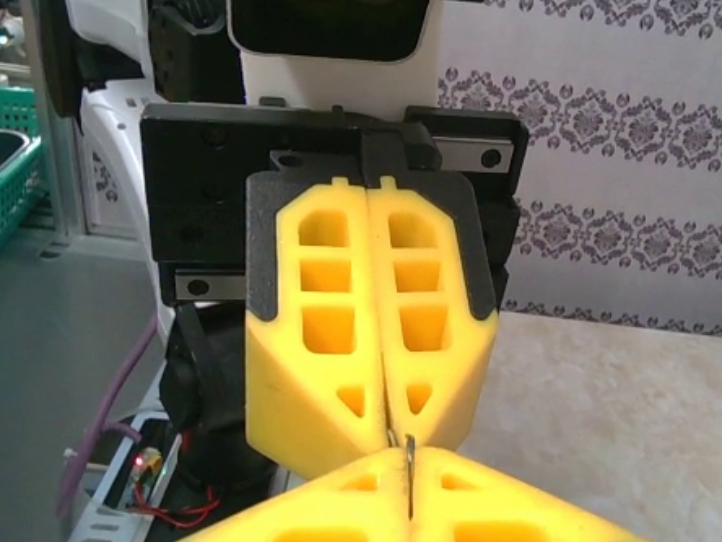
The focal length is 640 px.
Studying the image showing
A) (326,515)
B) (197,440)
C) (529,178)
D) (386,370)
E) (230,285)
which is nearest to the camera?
(326,515)

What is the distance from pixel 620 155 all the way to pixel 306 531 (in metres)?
0.670

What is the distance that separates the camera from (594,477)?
50.8 centimetres

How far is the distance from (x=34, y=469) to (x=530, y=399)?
39.9 centimetres

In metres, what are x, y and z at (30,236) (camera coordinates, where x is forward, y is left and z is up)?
(0.725, 0.362, 0.038)

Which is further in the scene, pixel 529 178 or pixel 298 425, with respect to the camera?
pixel 529 178

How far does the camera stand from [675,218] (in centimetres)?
69.4

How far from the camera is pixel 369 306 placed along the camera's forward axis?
124 mm

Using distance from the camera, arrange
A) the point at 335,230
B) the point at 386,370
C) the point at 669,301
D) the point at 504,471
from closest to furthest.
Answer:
the point at 386,370 → the point at 335,230 → the point at 504,471 → the point at 669,301

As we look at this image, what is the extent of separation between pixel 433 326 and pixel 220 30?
0.180 metres

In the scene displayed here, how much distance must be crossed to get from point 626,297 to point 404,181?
686mm

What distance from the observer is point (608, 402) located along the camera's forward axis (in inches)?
22.96

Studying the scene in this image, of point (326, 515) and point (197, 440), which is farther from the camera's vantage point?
point (197, 440)

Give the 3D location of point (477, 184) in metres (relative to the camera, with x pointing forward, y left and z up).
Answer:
(0.182, -0.034, 0.025)

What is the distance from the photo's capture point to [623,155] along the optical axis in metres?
0.660

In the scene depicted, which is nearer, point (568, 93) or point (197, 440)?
point (197, 440)

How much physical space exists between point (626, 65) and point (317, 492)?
2.099 ft

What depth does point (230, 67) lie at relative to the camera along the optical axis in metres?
0.262

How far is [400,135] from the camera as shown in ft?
0.515

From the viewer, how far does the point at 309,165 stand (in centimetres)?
15.0

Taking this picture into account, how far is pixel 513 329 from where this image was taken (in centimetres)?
66.8

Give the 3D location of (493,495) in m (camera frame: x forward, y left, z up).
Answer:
(0.076, -0.016, -0.027)

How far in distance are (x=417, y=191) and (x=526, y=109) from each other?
0.546 metres
